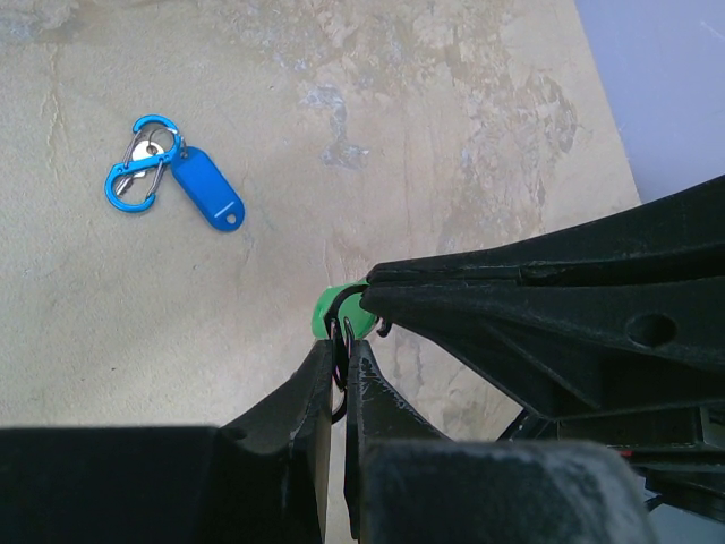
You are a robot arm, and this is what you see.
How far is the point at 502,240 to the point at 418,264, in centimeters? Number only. 25.1
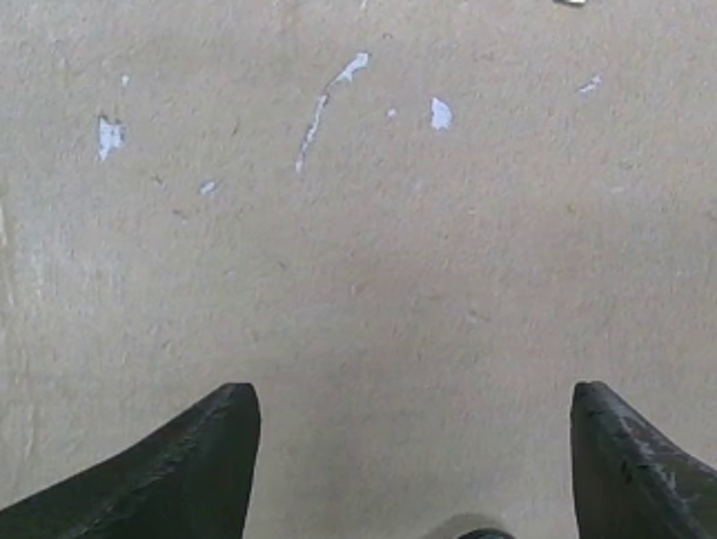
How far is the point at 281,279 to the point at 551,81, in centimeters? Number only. 7.7
